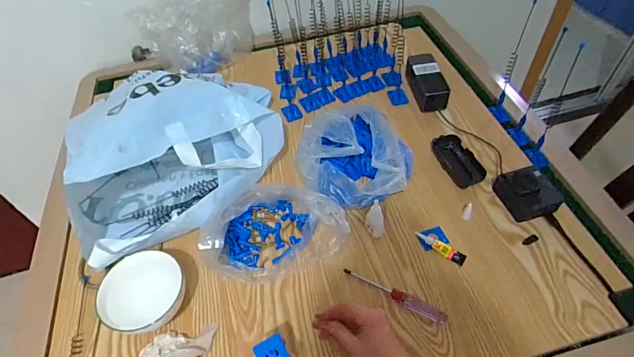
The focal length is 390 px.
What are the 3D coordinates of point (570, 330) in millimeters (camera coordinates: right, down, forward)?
(330, 197, 503)

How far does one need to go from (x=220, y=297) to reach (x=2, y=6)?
1063 millimetres

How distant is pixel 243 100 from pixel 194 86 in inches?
3.33

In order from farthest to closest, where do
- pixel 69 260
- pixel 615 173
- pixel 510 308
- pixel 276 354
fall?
pixel 615 173 → pixel 69 260 → pixel 510 308 → pixel 276 354

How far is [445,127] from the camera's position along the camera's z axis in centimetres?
73.5

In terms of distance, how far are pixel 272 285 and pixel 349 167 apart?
0.792ft

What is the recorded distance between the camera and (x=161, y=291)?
0.513 meters

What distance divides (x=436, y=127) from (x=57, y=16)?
43.64 inches

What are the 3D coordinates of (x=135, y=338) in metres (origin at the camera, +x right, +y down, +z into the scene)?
(-0.251, 0.221, 0.537)

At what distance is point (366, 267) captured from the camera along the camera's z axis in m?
0.580

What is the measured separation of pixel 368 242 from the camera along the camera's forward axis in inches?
23.62

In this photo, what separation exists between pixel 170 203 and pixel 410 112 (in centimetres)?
48.2

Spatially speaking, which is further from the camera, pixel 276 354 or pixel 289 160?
pixel 289 160

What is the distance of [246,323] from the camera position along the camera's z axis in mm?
539

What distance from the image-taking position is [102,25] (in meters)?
1.161

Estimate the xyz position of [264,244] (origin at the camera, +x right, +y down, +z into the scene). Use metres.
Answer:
(-0.082, 0.104, 0.612)

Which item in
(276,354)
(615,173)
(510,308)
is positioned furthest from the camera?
(615,173)

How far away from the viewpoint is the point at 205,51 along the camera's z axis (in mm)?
882

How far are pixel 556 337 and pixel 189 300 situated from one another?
500 millimetres

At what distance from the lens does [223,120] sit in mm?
643

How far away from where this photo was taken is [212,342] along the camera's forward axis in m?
0.523

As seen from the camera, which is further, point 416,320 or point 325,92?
point 325,92
